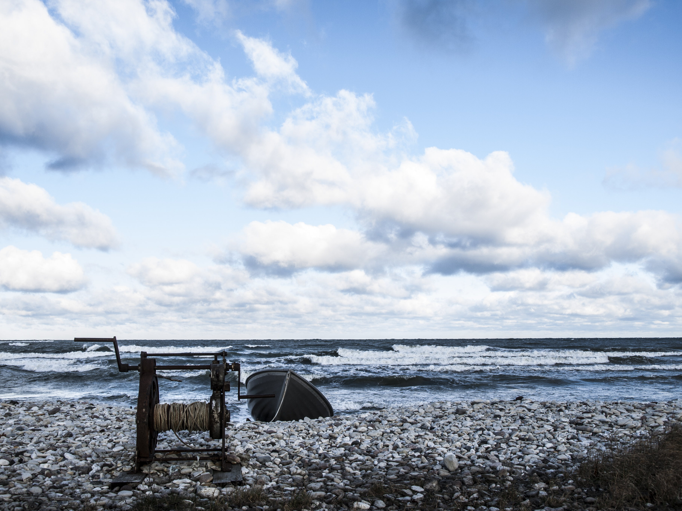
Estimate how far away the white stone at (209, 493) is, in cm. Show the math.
Edge pixels: (196, 491), (219, 493)
Physical span ≈ 34.3 cm
Apparent span = √((219 − 196)² + (493 − 491)²) = 23 px
Focal length ≈ 430 px
Depth = focal length × physical span / apparent span = 430 × 34.3 / 23 = 641.3 cm
